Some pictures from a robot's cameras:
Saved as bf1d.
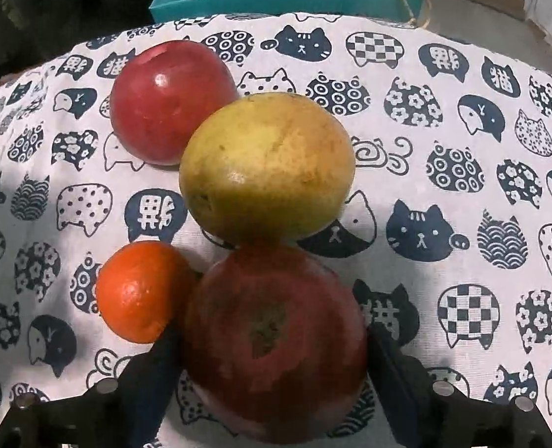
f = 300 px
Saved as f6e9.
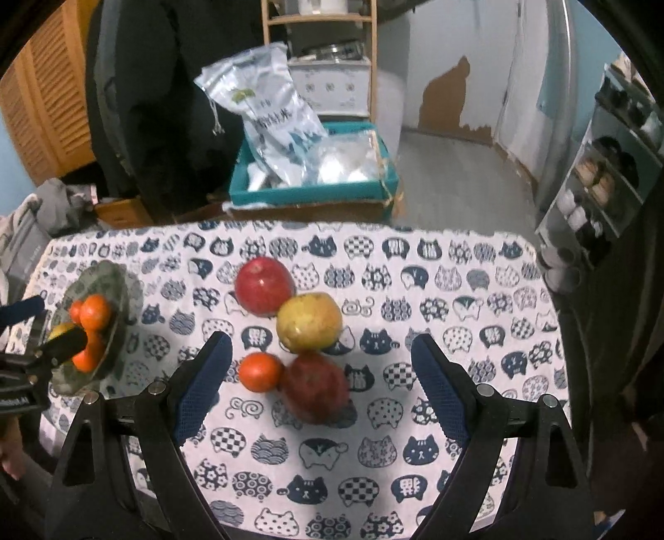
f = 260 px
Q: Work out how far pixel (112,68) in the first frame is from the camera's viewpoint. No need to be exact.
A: About 21 cm
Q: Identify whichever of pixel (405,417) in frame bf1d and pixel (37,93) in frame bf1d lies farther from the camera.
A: Pixel (37,93) in frame bf1d
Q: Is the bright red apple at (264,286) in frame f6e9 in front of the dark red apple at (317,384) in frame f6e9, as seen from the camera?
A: No
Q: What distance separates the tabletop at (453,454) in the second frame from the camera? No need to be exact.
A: About 20 cm
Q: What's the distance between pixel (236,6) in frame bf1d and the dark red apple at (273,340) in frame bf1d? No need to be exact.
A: About 38 cm
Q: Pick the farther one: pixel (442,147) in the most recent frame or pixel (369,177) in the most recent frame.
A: Pixel (442,147) in the most recent frame
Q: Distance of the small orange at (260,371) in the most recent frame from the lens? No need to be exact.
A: About 24 cm
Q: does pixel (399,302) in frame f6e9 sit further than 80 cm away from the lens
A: No
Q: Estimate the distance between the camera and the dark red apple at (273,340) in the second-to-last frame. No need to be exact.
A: About 8 cm
